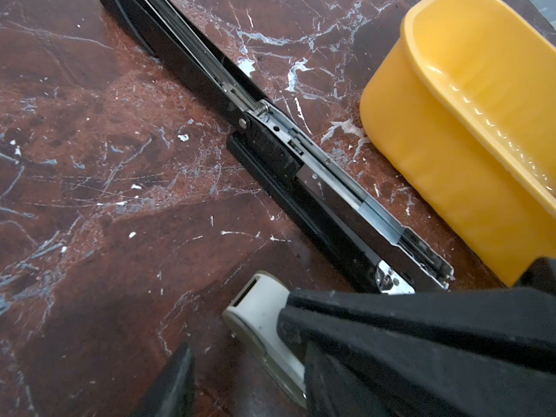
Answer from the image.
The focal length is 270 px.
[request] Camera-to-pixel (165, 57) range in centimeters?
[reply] ~16.6 centimetres
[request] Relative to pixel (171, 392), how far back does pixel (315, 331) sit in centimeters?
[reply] ~2.4 centimetres
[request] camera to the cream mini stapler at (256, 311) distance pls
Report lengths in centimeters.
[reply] ~11.7 centimetres
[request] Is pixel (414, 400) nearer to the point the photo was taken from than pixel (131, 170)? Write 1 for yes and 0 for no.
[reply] 1
